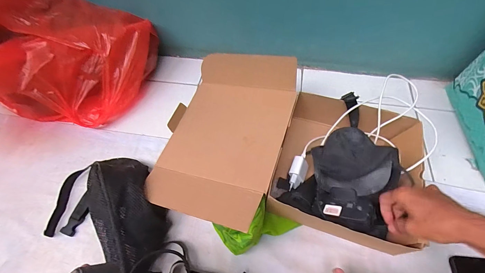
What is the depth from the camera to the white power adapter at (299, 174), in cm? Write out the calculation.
Edge pixels: (302, 155), (290, 190)
True size across the view ~ 7.8 cm
Apparent size = sqrt((302 - 290)**2 + (190 - 155)**2) = 37 px
Focal length ~ 250 px
Distance = focal length * true size / apparent size = 250 * 7.8 / 37 = 52.7 cm
